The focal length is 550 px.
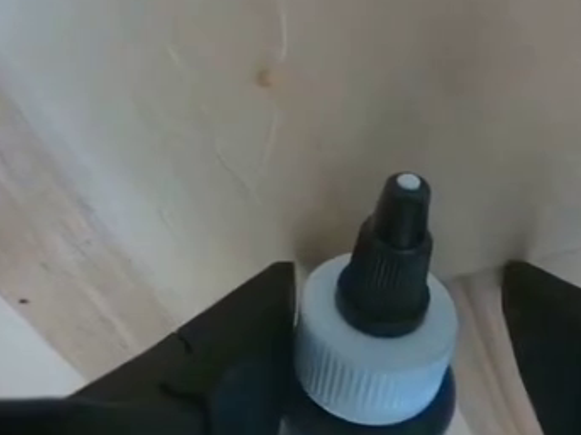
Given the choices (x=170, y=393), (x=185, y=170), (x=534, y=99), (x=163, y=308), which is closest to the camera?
(x=170, y=393)

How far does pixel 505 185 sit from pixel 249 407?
5.5 centimetres

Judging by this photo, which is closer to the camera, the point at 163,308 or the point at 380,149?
the point at 380,149

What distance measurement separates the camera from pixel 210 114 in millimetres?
95

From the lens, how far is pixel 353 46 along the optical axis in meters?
0.083

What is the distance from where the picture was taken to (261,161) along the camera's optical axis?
99mm

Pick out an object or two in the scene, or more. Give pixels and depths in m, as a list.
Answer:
- small bottle [375,337]: 0.083 m

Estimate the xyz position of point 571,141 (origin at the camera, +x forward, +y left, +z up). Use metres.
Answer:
(0.085, -0.046, 0.012)

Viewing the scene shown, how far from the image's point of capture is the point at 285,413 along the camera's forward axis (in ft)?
0.302

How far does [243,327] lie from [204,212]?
3.6cm

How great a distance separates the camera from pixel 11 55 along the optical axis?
96 mm

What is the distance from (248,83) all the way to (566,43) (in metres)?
0.050

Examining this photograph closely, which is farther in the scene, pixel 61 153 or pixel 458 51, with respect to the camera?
pixel 61 153

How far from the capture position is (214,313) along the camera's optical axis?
8.4 cm

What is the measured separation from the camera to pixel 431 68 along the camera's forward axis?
0.083 metres

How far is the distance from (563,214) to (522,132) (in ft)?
0.062

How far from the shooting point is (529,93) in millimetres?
82

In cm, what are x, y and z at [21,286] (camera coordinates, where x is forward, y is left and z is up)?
(13.3, 6.1, -1.6)
